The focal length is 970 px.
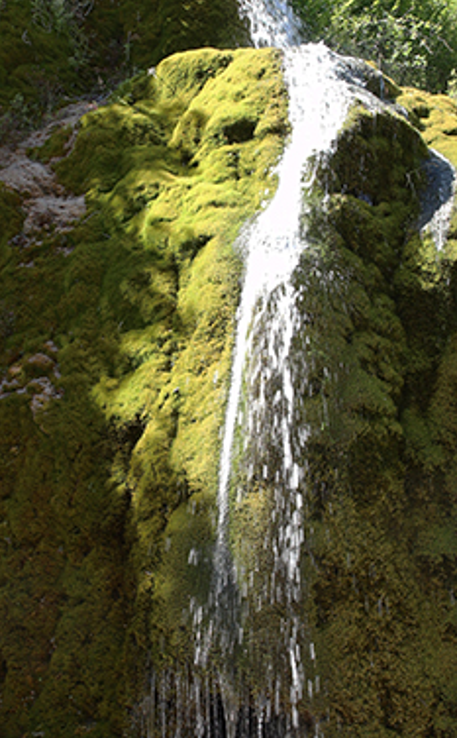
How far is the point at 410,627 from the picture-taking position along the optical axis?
574cm

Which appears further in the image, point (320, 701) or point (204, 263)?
point (204, 263)

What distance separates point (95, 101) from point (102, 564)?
203 inches

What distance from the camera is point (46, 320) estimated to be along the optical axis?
7.20 meters

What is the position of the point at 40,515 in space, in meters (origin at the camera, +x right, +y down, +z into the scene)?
(-1.24, 0.96, 6.41)

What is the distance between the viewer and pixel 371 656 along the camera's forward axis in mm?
5600

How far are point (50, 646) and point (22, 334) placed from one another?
7.56 ft

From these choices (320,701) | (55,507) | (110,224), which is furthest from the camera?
(110,224)

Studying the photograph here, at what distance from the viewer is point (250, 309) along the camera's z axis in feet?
20.8

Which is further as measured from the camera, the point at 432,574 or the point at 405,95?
the point at 405,95

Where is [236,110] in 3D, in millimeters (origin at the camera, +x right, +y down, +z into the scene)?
(62, -2032, 7620)

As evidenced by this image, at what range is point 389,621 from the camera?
5.70 m

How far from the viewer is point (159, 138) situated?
27.0 ft

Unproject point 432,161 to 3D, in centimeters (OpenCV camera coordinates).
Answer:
(160, -163, 759)

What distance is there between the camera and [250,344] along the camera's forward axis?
20.4ft

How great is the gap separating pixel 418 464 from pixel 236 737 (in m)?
2.01

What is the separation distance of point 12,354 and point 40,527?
54.7 inches

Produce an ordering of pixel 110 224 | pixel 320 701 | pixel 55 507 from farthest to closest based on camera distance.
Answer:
pixel 110 224, pixel 55 507, pixel 320 701

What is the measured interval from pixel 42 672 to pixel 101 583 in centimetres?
63

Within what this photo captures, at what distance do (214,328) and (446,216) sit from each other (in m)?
1.99

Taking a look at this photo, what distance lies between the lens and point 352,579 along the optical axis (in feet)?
18.6

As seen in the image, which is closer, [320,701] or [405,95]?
[320,701]

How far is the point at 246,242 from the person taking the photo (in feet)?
22.0
